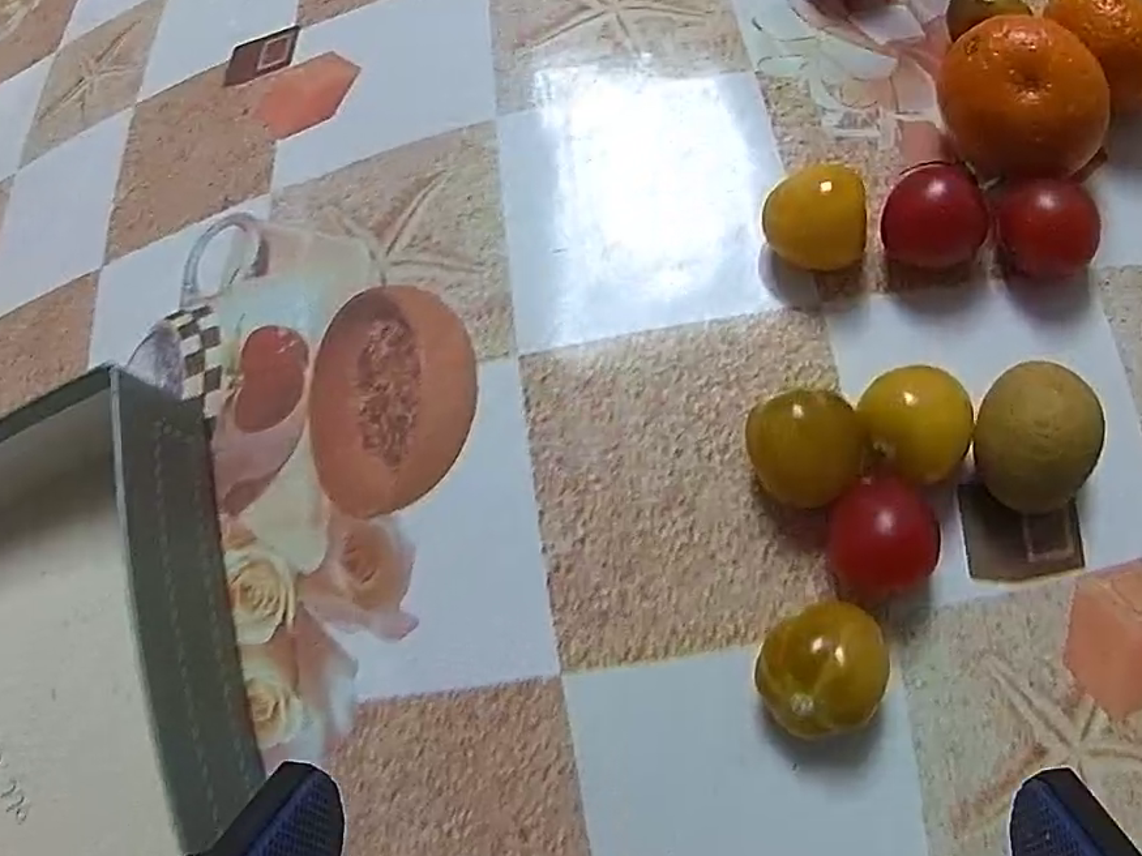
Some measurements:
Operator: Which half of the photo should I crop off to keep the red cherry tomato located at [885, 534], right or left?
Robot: Left.
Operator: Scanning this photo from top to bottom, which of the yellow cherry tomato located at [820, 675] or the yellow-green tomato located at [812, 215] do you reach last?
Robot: The yellow cherry tomato.
